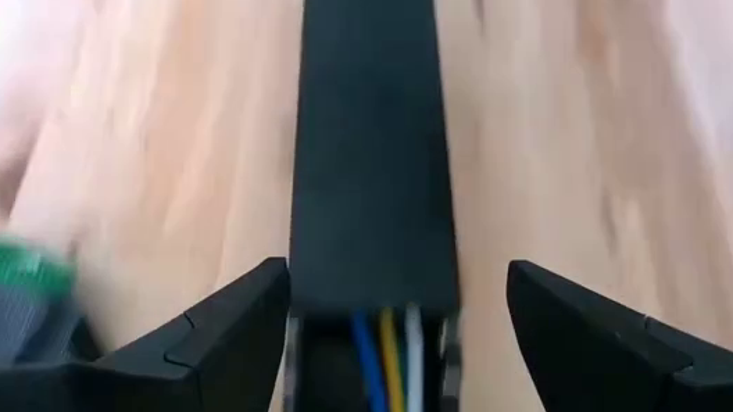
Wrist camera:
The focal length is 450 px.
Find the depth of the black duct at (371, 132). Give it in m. 0.162 m.
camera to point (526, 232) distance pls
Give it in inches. 7.7 in.
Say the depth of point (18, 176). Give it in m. 0.190 m.
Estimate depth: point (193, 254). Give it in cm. 18.2 cm.
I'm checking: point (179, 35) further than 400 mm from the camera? No.
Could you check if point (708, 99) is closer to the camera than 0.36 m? Yes.
